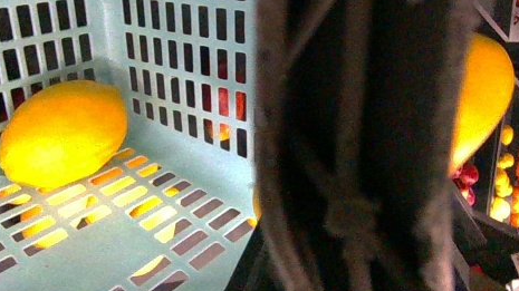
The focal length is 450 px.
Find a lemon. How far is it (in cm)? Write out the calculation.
Location: (61, 132)
Edge pixels: (43, 89), (79, 179)
Size in pixels = sqrt((79 - 43)**2 + (179 - 89)**2) = 97 px
Actual size ~ 6.4 cm
Distance from the camera = focal length * actual size / size in pixels = 450 * 6.4 / 97 = 29.7 cm
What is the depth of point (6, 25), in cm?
28.0
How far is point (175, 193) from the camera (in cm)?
30.5
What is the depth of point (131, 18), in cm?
31.9
